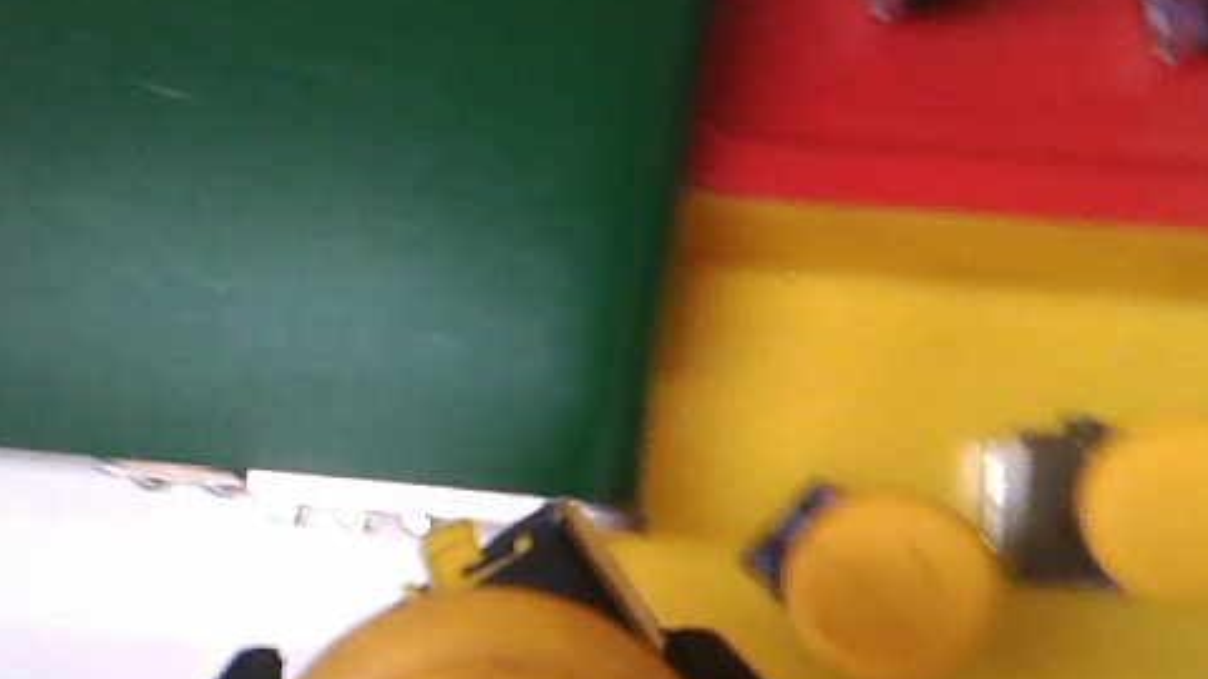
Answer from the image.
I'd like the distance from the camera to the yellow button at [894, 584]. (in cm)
23.1 centimeters
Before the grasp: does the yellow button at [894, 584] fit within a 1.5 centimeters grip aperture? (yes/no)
no
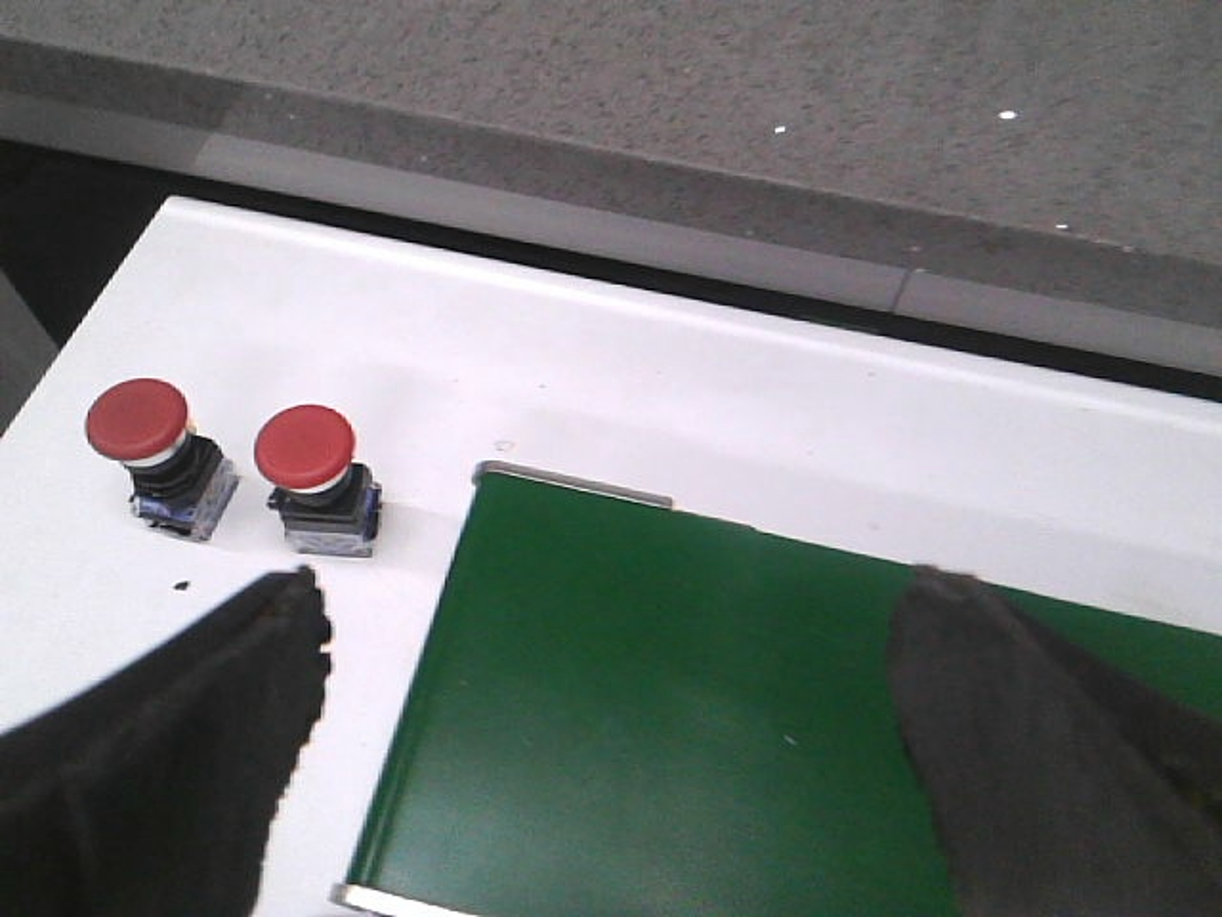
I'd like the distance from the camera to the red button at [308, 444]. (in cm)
36.5 centimeters
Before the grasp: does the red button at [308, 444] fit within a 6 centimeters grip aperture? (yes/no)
yes
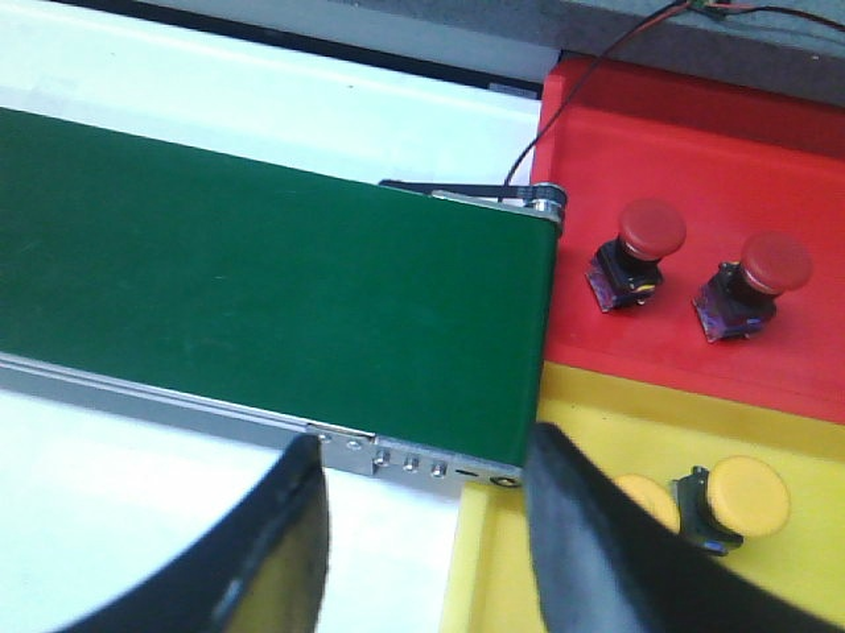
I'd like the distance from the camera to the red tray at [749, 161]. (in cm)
50.2 centimeters
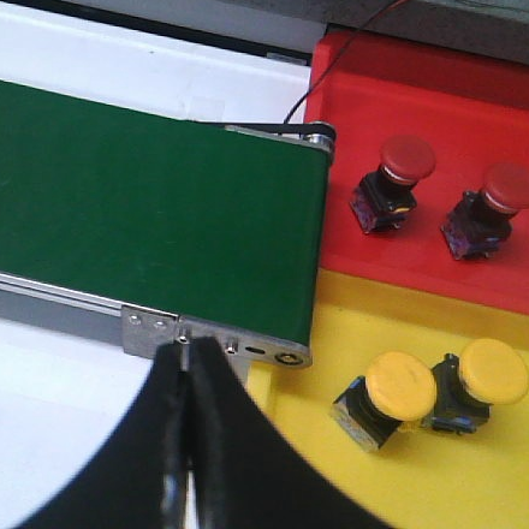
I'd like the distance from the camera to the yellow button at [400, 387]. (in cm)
32.3 centimeters
